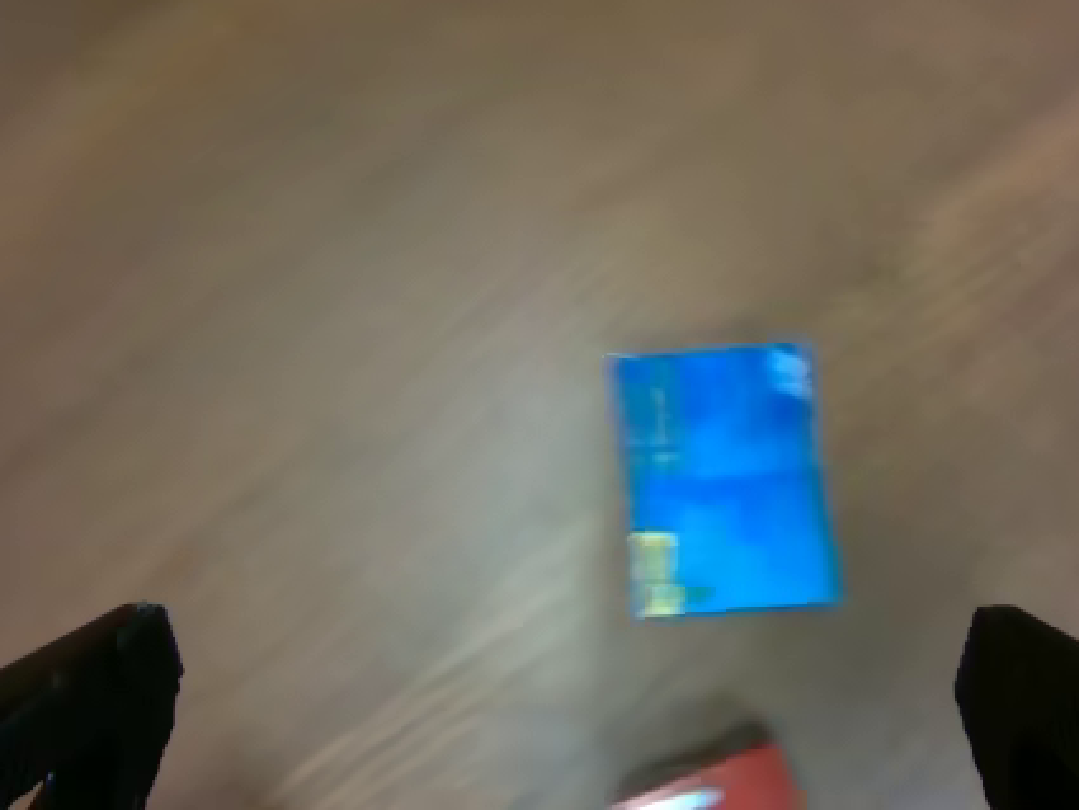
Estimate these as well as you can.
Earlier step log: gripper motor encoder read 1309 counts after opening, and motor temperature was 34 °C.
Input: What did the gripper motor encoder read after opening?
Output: The gripper motor encoder read 1309 counts after opening.
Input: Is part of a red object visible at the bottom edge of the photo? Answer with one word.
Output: Yes
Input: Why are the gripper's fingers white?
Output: They're black, not white.
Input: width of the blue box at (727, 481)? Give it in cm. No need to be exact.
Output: 8 cm
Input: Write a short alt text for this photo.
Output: A blurry view from above of a flat rectangular item and part of another object on a brownish surface, between two gripper fingertips.
